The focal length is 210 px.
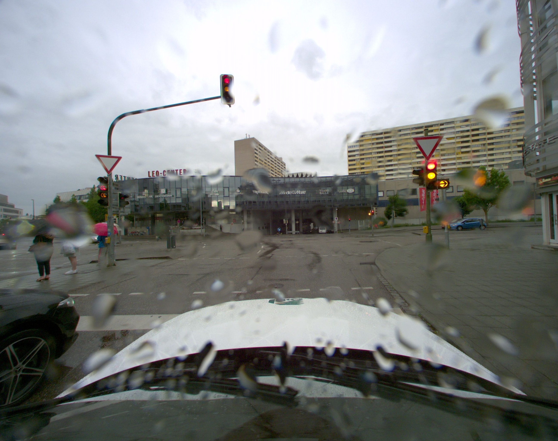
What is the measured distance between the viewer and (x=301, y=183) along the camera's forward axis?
47437 millimetres

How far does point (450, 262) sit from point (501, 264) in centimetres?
120

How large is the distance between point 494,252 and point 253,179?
1614 inches

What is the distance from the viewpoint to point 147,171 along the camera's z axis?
27.9 ft

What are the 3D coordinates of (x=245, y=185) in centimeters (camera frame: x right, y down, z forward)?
(-808, -705, 4460)

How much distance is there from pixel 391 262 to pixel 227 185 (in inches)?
1586

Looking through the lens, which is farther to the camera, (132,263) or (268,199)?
(268,199)

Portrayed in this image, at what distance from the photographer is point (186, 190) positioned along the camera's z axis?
42.5 m

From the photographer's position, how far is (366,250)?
34.4 ft

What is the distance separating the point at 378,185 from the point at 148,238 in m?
46.9

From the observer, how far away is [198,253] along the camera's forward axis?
38.3 ft

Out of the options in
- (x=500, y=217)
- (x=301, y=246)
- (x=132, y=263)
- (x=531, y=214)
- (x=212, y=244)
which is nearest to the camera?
(x=132, y=263)

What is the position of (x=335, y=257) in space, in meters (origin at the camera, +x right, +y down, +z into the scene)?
(2.24, 1.59, 8.81)

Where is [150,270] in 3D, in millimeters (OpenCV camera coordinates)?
(-4567, 1735, 7216)

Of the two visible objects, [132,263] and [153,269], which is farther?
[132,263]

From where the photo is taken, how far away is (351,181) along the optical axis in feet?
154

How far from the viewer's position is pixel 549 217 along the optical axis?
897 centimetres

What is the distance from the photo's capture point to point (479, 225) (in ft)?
83.4

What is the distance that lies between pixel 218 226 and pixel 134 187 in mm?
40681

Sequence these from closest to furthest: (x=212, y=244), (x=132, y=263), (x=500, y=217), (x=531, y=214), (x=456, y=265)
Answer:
(x=456, y=265) < (x=132, y=263) < (x=212, y=244) < (x=531, y=214) < (x=500, y=217)

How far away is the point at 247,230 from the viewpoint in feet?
156

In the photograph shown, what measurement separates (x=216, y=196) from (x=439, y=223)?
44.0m

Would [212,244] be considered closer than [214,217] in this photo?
Yes
